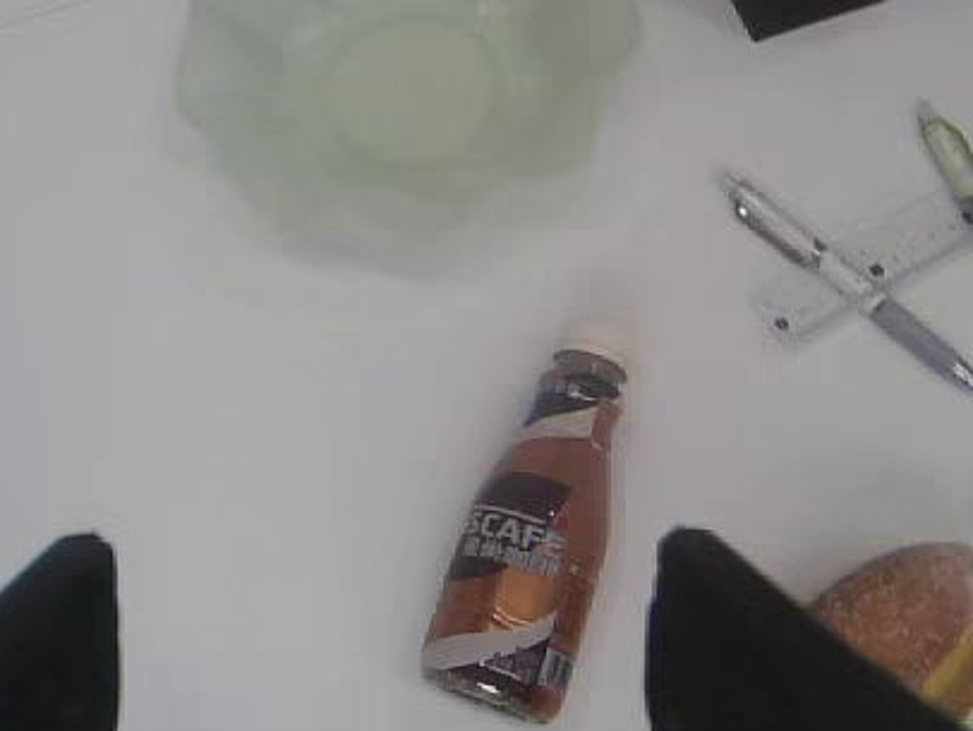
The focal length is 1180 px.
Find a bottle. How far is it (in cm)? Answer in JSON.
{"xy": [499, 645], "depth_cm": 44.2}
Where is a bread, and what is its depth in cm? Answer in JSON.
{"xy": [926, 609], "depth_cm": 42.7}
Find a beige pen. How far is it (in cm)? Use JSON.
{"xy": [969, 188], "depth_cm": 54.3}
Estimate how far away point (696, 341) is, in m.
0.538
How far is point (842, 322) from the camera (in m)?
0.534
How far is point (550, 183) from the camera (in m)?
0.577
